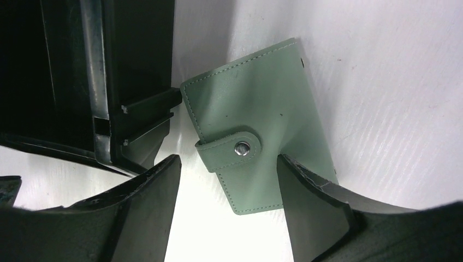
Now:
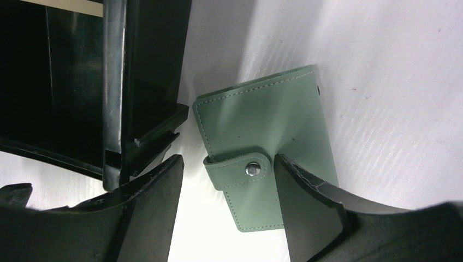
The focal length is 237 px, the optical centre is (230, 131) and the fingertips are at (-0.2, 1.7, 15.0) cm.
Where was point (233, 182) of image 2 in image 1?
[225, 162]
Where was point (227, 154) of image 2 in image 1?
[216, 134]
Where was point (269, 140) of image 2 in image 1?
[257, 119]
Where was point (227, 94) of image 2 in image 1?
[213, 73]
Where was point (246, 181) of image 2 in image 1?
[237, 161]
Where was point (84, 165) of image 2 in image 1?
[84, 152]
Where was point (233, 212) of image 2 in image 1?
[228, 194]
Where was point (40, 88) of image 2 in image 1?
[41, 85]
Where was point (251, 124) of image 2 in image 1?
[240, 101]
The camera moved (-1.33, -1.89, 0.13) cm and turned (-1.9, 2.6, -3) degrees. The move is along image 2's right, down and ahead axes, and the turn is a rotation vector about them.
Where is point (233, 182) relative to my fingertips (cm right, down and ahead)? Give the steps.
Match in image 1: (225, 162)
Lens distortion: small
Without the rotation = (225, 162) rotated by (1.9, -2.6, 3) degrees = (213, 154)
Parallax in y = 154 − 182 = -28 px
Pixels from centre = 154 − 131 = 23 px
Depth = (focal length × move down − pixels from centre × move ahead) ÷ parallax = (237 × (-1.89) − 23 × 0.13) ÷ (-28) = (-447.93 − 2.99) ÷ (-28) = -450.92 ÷ (-28) = 16.1 cm
Right of the camera = (x − centre x) × depth ÷ focal length = (233 − 230) × 16.1 ÷ 237 = 0.2 cm
Down from the camera = (y − centre y) × depth ÷ focal length = (182 − 131) × 16.1 ÷ 237 = 3.5 cm
Offset = (right, down, depth) − fingertips = (0.2, 3.5, 16.1) − (-0.2, 1.7, 15.0) = (0.4, 1.8, 1.1) cm
Between the fingers? no
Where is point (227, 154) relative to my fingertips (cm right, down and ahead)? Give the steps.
Match in image 1: (216, 134)
Lens distortion: small
Without the rotation = (216, 134) rotated by (1.9, -2.6, 3) degrees = (205, 125)
Parallax in y = 125 − 154 = -29 px
Pixels from centre = 125 − 131 = -6 px
Depth = (focal length × move down − pixels from centre × move ahead) ÷ parallax = (237 × (-1.89) − (-6) × 0.13) ÷ (-29) = (-447.93 − (-0.78)) ÷ (-29) = -447.15 ÷ (-29) = 15.4 cm
Right of the camera = (x − centre x) × depth ÷ focal length = (227 − 230) × 15.4 ÷ 237 = -0.2 cm
Down from the camera = (y − centre y) × depth ÷ focal length = (154 − 131) × 15.4 ÷ 237 = 1.5 cm
Offset = (right, down, depth) − fingertips = (-0.2, 1.5, 15.4) − (-0.2, 1.7, 15.0) = (0.0, -0.2, 0.4) cm
Between the fingers? yes
